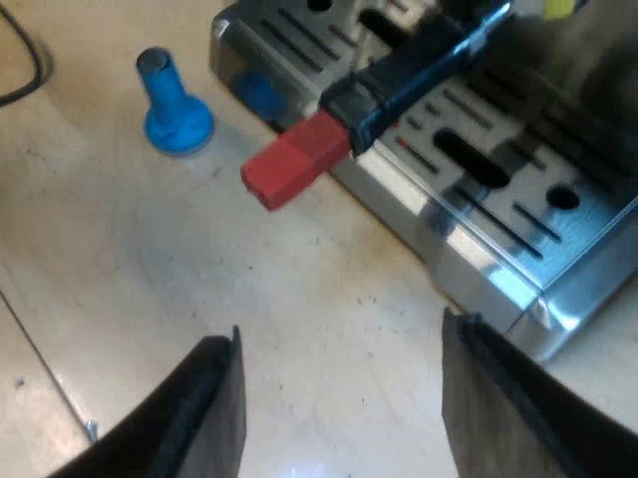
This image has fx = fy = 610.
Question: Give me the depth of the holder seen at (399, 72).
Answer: 27.6 cm.

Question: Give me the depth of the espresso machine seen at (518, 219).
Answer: 35.1 cm.

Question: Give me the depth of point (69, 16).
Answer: 53.3 cm.

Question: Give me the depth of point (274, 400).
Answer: 36.6 cm.

